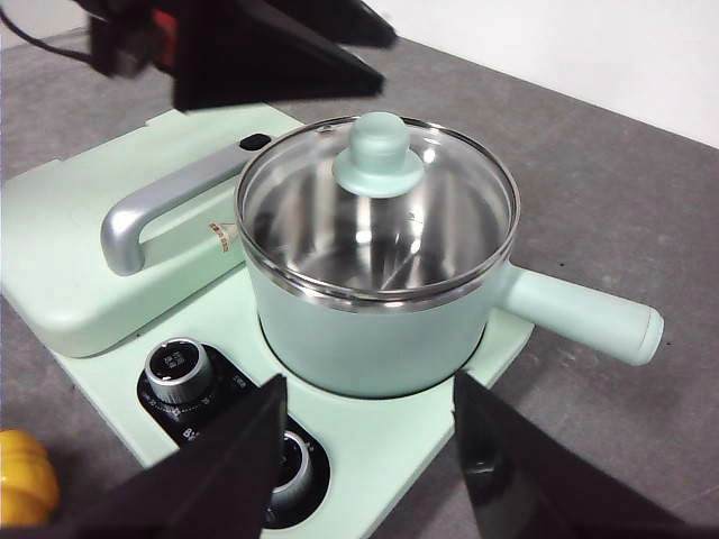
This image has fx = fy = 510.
The Euclidean distance from the gripper fingertips to the yellow pumpkin is 25.1 centimetres.
